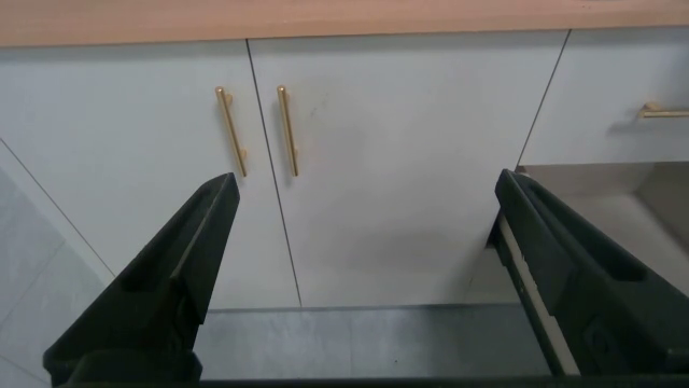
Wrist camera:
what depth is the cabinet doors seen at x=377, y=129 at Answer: 0.514 m
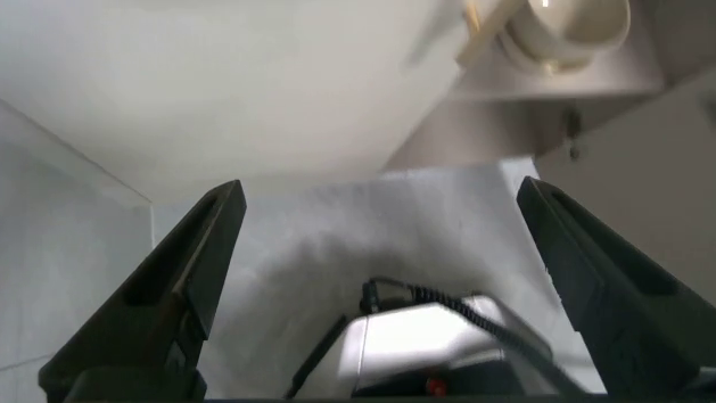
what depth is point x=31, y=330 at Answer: 0.367 m
